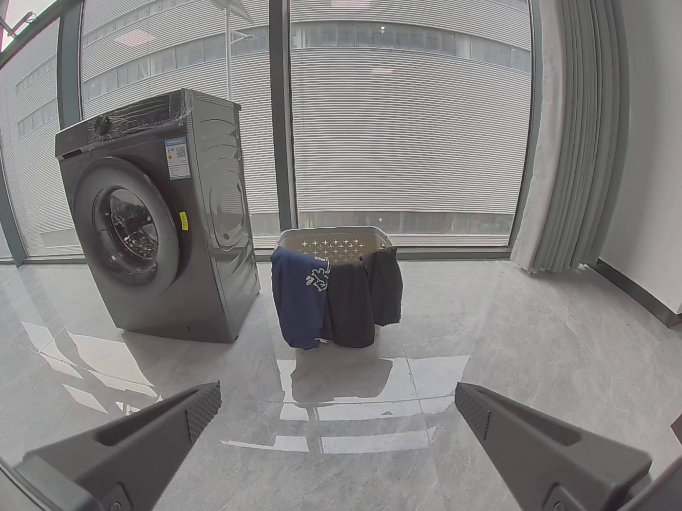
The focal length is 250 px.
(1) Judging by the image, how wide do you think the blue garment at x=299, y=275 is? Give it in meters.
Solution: 0.154 metres, roughly.
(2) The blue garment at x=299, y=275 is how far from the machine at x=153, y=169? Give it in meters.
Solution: approx 0.513 metres
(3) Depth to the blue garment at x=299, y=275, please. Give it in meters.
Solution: About 0.709 metres from the camera.
